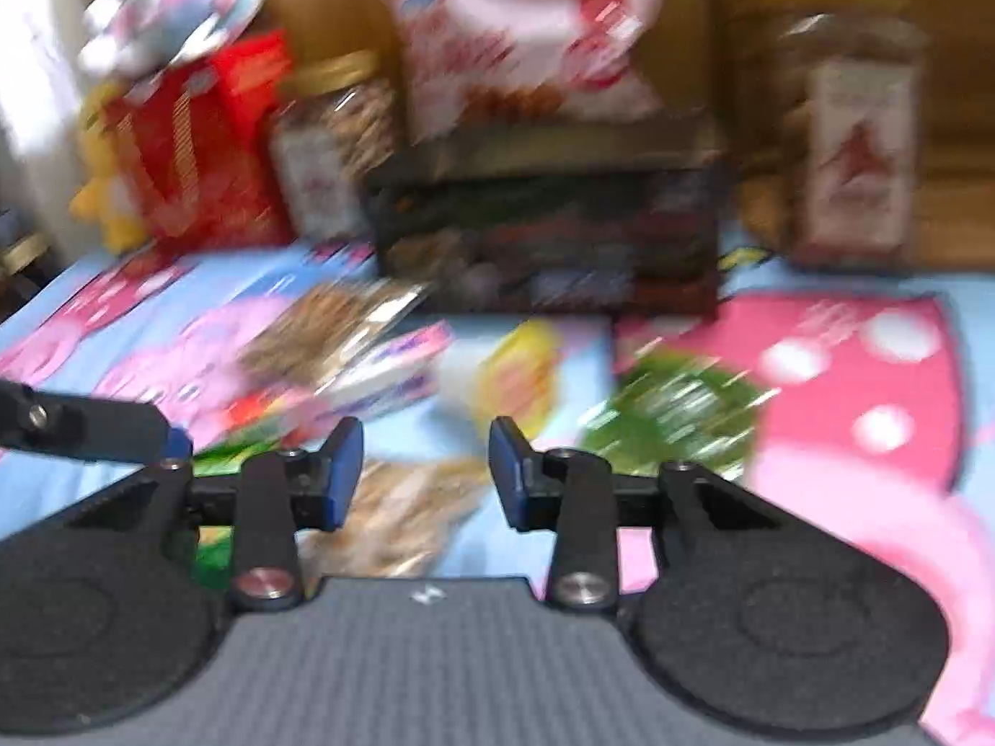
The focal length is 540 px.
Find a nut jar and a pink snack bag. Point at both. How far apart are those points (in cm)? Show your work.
Nut jar: at (334, 127), depth: about 40.3 cm
Pink snack bag: at (527, 23), depth: about 35.0 cm
Offset across the image: about 16.0 cm
Depth offset = 40.3 - 35.0 = 5.3 cm
Total distance = sqrt(offset across the image^2 + depth offset^2) = sqrt(16.0^2 + 5.3^2) = 16.9 cm
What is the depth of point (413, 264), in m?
0.305
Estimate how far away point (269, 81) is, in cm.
45.8
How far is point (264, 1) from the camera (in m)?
0.494
